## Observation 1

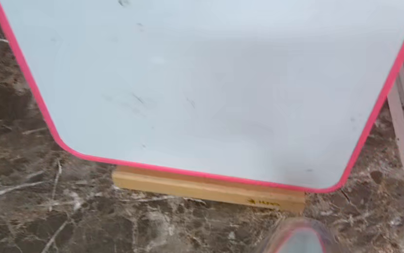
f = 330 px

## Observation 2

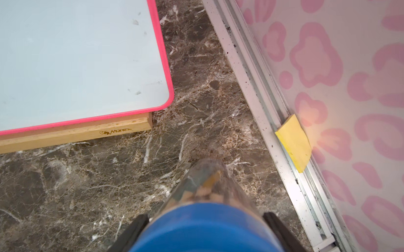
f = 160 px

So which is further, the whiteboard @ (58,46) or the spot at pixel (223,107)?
spot at pixel (223,107)
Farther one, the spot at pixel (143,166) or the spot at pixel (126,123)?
spot at pixel (143,166)
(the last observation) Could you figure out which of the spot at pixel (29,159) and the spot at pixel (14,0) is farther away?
spot at pixel (29,159)
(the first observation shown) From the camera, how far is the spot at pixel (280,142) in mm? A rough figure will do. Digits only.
288
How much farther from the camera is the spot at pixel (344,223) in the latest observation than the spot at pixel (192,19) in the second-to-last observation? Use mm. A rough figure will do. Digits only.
60
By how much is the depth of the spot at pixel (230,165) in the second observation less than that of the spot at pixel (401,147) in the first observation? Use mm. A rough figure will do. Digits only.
125
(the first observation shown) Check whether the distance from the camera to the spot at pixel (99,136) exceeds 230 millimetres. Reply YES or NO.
YES
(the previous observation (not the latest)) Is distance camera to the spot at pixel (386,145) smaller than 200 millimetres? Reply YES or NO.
NO
